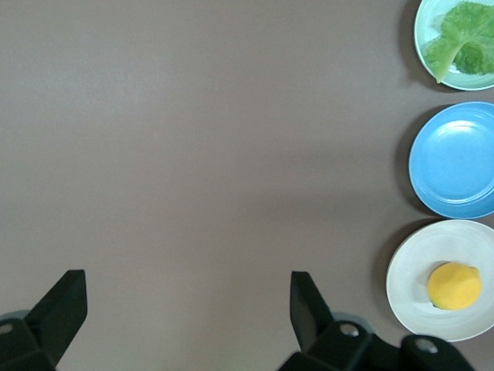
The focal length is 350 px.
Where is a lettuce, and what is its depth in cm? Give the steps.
Pixel: (463, 29)
Opposite edges: (458, 4), (458, 70)
Size in the image = 70 - 4 = 66 px
Actual size ≈ 10.5 cm
Depth = focal length · actual size / size in the image = 350 · 10.5 / 66 = 55.7 cm
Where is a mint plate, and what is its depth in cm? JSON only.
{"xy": [436, 3], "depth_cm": 55.5}
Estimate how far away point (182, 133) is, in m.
0.59
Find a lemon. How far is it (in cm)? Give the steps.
Pixel: (454, 286)
Opposite edges: (454, 262), (454, 310)
Size in the image = 310 - 262 = 48 px
Actual size ≈ 7.8 cm
Depth = focal length · actual size / size in the image = 350 · 7.8 / 48 = 56.9 cm
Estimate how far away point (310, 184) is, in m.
0.60
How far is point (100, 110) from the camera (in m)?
0.59
